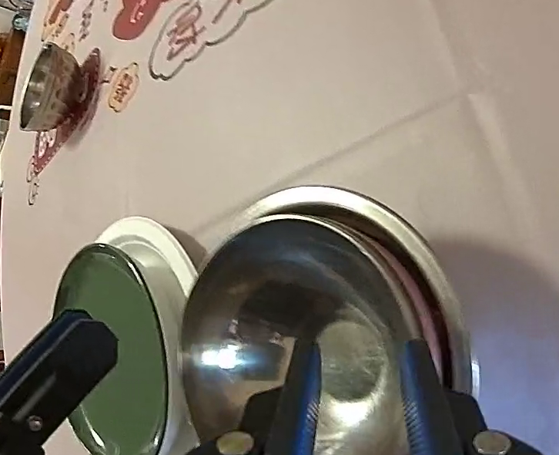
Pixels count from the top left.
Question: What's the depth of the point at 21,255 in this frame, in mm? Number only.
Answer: 606

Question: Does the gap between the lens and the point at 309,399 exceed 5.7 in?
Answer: No.

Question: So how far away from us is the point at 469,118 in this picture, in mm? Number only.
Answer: 198

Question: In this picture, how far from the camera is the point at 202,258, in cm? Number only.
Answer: 31.3

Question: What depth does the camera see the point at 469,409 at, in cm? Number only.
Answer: 8.8

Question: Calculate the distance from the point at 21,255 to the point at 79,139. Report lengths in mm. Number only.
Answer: 228

